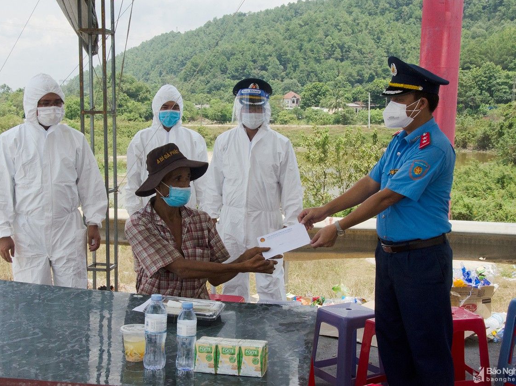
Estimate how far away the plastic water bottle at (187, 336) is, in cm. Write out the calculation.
Opposite edges: (187, 301), (185, 371)
Physical span ~ 24.6 cm
Span in the image = sqrt((187 - 185)**2 + (371 - 301)**2) = 70 px
Focal length ~ 540 px
Distance from the camera = focal length * physical span / span in the image = 540 * 24.6 / 70 = 189.8 cm
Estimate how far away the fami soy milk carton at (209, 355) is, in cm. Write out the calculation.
Opposite edges: (208, 336), (208, 373)
Physical span ~ 12.8 cm
Span in the image = 373 - 336 = 37 px
Distance from the camera = focal length * physical span / span in the image = 540 * 12.8 / 37 = 186.8 cm
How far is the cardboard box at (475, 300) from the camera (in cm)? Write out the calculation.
Opposite edges: (451, 302), (491, 302)
Physical span ~ 33.9 cm
Span in the image = 491 - 451 = 40 px
Distance from the camera = focal length * physical span / span in the image = 540 * 33.9 / 40 = 457.6 cm
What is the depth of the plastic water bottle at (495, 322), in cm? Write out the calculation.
Opposite edges: (483, 320), (505, 320)
Physical span ~ 18.0 cm
Span in the image = 505 - 483 = 22 px
Distance from the camera = focal length * physical span / span in the image = 540 * 18.0 / 22 = 441.8 cm
